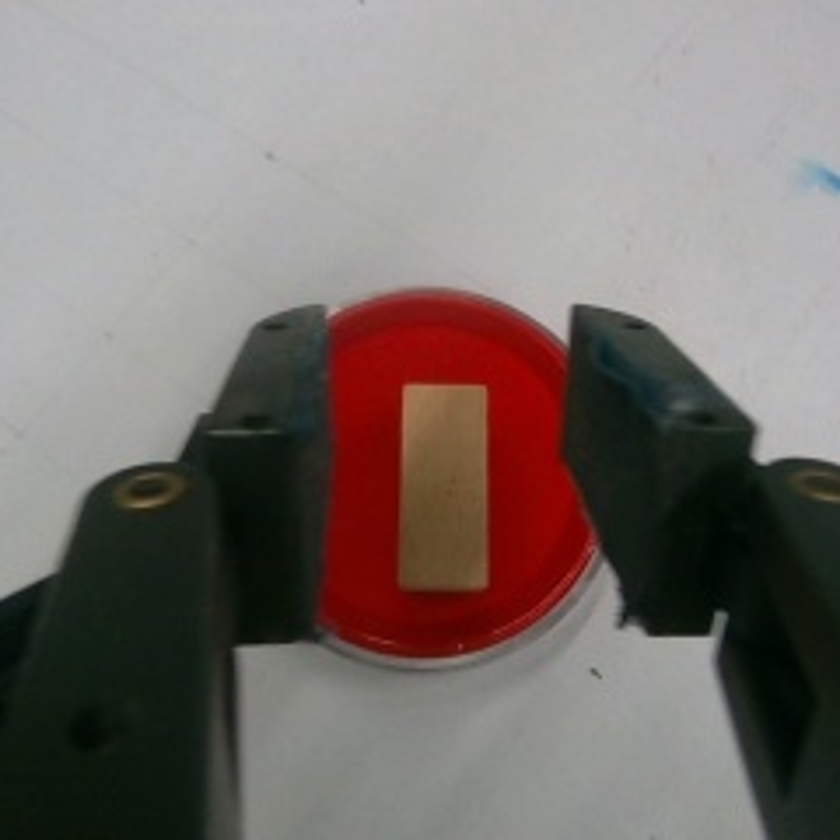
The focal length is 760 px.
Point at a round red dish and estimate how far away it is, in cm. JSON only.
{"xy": [411, 337], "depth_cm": 16.3}
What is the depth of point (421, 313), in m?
0.163
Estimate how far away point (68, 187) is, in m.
0.189
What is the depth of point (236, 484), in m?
0.078
